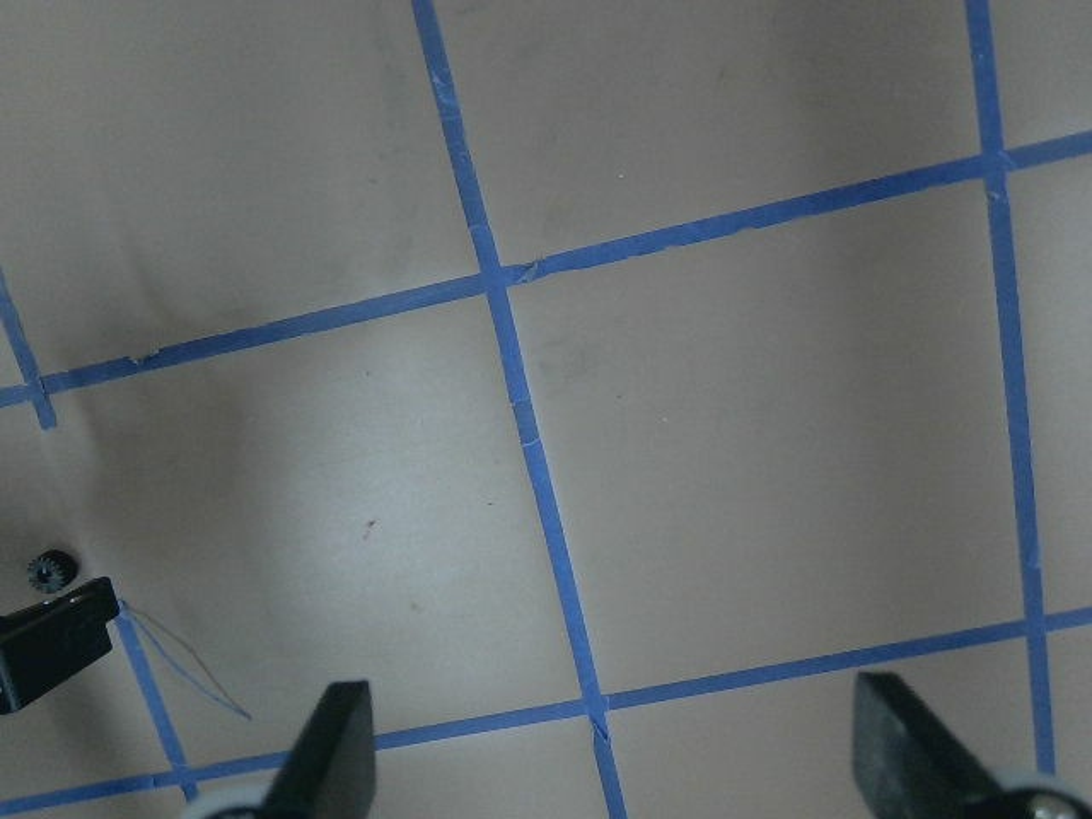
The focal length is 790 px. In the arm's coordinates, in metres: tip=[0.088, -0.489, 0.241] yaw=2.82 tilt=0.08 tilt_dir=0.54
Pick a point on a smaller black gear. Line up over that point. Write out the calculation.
Smaller black gear: pixel (55, 567)
Spot straight below the gripper: (600, 438)
Gap right in the picture ≈ -0.294 m
Gap up in the picture ≈ -0.067 m
Picture right, in the arm's axes = (cos(yaw), sin(yaw)) = (cos(2.82), sin(2.82)) = (-0.949, 0.316)
Picture up, in the arm's axes = (-sin(yaw), cos(yaw)) = (-0.316, -0.949)
Move = gap right × picture right + gap up × picture up = -0.294 × (-0.949, 0.316) + (-0.067) × (-0.316, -0.949) = (0.300, -0.029) m
New position = tip + move = (0.088, -0.489) + (0.300, -0.029) = (0.388, -0.518) m
Length of the move = √(0.300² + (-0.029)²) = 0.301 m
Lined up to begin with (within 0.02 m)? 0.301 ≥ 0.02, so no
